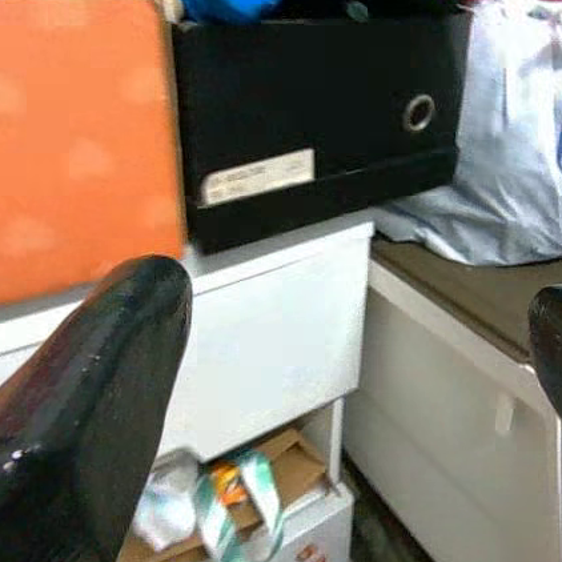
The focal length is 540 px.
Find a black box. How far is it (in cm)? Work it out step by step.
Location: (314, 120)
Endpoints: (320, 20), (327, 218)
Span in pixels = √((327 - 320)² + (218 - 20)²) = 198 px
Real span ≈ 12.2 cm
Depth = focal length × real span / span in pixels = 540 × 12.2 / 198 = 33.3 cm
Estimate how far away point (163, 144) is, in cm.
27.6
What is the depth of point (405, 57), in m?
0.34
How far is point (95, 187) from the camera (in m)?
0.27
